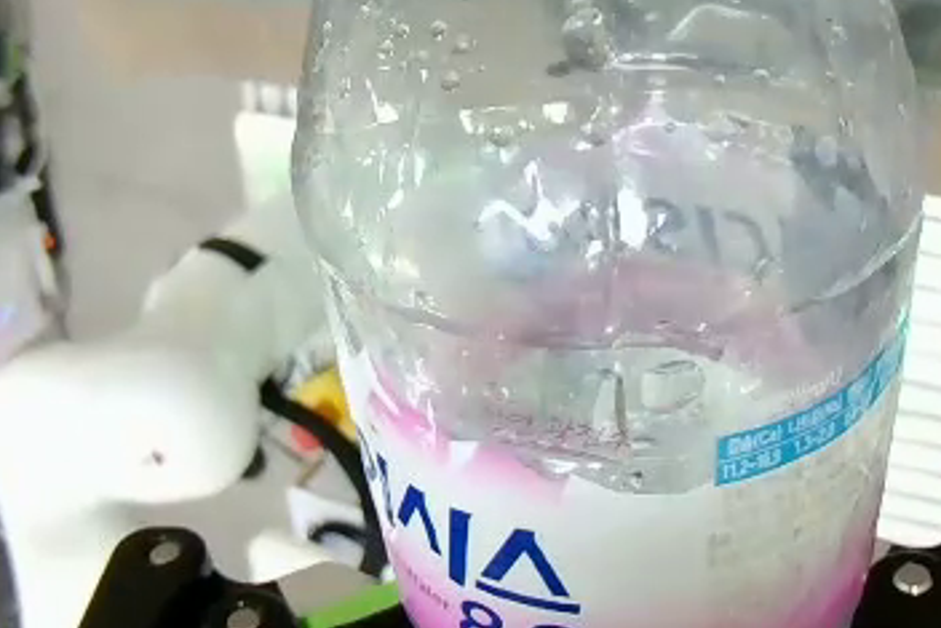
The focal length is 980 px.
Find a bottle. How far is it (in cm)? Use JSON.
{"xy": [608, 142], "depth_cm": 7.4}
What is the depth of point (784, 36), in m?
0.078
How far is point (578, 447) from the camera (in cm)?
8.1
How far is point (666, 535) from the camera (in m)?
0.085
